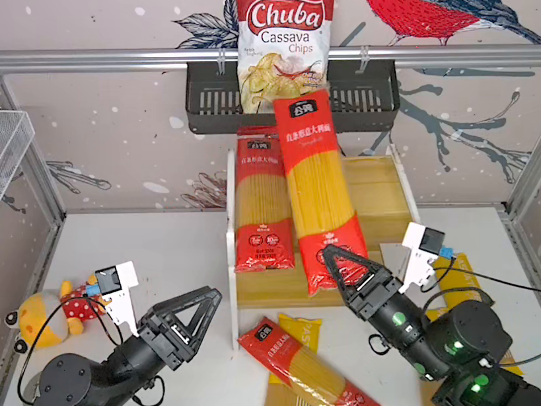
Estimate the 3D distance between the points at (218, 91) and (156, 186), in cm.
35.1
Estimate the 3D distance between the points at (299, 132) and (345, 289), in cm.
23.1
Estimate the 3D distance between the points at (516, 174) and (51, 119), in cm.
112.2
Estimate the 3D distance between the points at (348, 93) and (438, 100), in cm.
23.6
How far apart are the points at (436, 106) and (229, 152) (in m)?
0.522
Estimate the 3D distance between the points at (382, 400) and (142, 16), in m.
0.862
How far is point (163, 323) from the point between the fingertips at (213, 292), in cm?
9.3
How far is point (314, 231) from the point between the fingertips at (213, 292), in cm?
15.4
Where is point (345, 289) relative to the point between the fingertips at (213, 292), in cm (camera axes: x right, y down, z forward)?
16.6, -0.6, -2.1
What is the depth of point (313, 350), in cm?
97.2
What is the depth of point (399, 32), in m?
0.950
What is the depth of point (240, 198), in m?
0.755
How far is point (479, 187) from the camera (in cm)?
121.0
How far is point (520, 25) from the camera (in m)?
0.931
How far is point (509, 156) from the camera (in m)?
1.171
